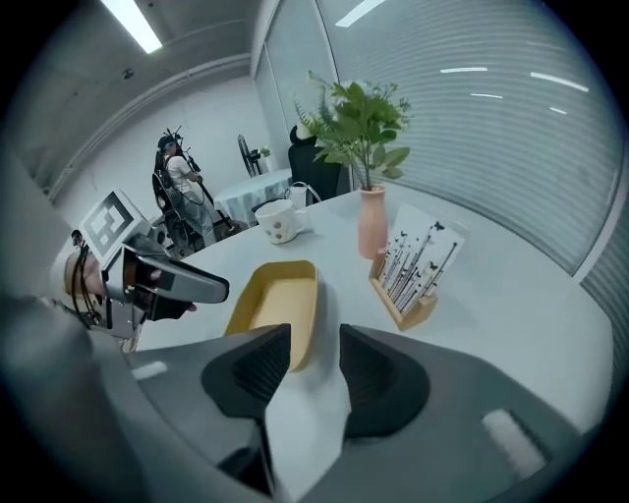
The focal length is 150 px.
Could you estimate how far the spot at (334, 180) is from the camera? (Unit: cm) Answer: roughly 88.5 centimetres
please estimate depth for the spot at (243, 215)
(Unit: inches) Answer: roughly 47.3 inches
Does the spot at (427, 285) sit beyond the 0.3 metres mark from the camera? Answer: no
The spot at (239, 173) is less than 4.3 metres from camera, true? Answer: yes
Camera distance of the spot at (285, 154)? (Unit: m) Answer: roughly 1.926 metres
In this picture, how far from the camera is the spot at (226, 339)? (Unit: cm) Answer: roughly 7.1 centimetres
